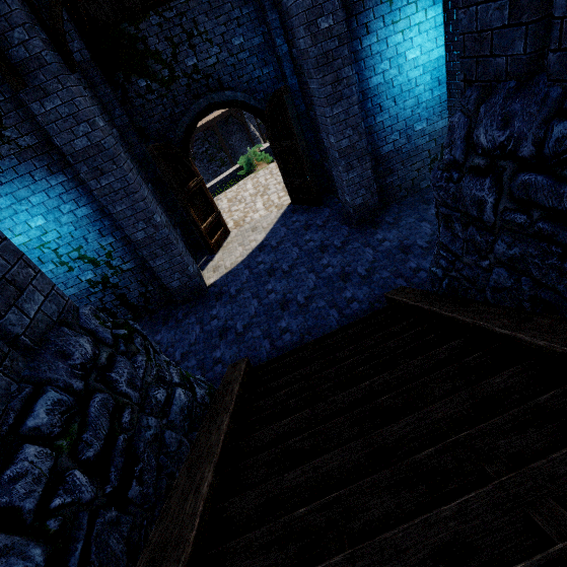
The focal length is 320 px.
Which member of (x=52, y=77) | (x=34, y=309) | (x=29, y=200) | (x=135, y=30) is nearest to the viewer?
(x=34, y=309)

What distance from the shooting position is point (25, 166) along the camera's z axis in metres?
6.75

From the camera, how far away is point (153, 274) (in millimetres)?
8535

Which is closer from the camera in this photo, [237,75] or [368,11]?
[368,11]

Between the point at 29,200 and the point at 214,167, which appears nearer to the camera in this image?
the point at 29,200

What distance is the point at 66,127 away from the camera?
20.7 ft

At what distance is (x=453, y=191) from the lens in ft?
10.9

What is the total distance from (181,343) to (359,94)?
23.0 feet

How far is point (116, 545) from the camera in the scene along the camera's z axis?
2.19m

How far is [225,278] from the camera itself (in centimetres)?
915

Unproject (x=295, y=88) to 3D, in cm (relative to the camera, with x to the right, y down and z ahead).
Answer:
(36, -553, 934)

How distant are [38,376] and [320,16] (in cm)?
738

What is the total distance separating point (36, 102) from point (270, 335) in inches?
237

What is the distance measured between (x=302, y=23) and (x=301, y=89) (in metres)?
2.93

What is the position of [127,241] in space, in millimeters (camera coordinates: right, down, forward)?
(-3739, -989, 7961)

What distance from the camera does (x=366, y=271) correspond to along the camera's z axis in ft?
23.5

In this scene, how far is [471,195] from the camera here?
3.09 metres

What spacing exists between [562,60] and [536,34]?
0.31m

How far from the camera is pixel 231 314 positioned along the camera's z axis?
7718 mm

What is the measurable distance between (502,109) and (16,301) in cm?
429

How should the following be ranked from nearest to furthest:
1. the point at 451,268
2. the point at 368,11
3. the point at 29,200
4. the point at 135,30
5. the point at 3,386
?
the point at 3,386 < the point at 451,268 < the point at 368,11 < the point at 29,200 < the point at 135,30

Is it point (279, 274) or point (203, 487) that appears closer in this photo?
point (203, 487)

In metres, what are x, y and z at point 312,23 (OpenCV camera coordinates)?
(0.58, -4.99, 6.32)
